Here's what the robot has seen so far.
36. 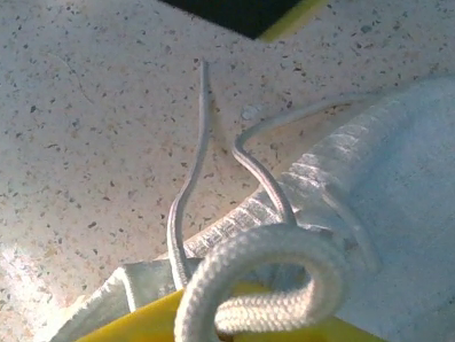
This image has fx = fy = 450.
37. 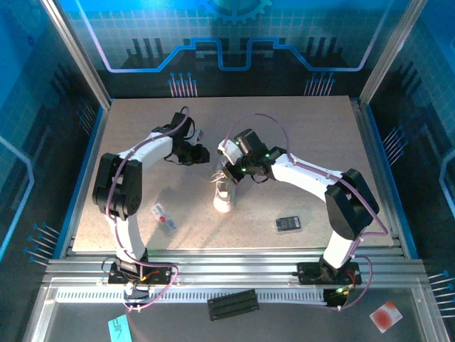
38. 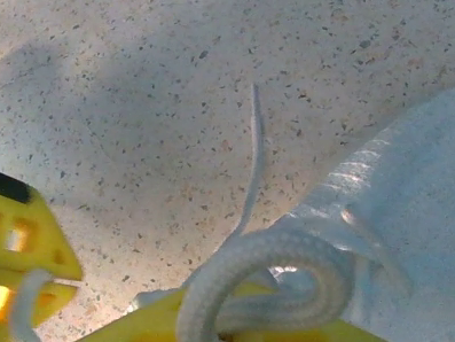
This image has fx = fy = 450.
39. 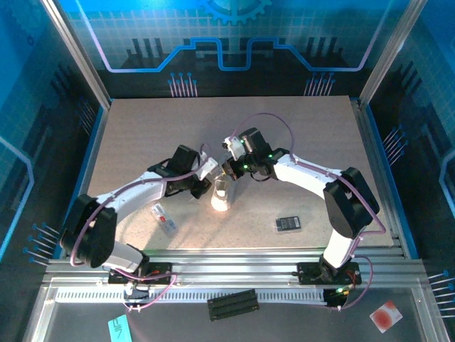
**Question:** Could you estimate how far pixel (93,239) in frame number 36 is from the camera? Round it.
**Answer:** 22 cm

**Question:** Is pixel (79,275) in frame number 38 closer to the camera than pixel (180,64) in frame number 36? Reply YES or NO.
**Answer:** YES

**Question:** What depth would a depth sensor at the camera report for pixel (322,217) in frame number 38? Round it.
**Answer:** 20 cm

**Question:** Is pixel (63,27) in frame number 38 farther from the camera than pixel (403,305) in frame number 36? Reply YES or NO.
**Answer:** YES

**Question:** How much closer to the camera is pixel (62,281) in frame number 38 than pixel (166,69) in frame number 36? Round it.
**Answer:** 8 cm

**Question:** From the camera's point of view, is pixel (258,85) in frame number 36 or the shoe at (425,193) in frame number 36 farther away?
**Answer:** pixel (258,85) in frame number 36

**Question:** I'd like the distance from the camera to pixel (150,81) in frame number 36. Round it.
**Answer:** 23 cm

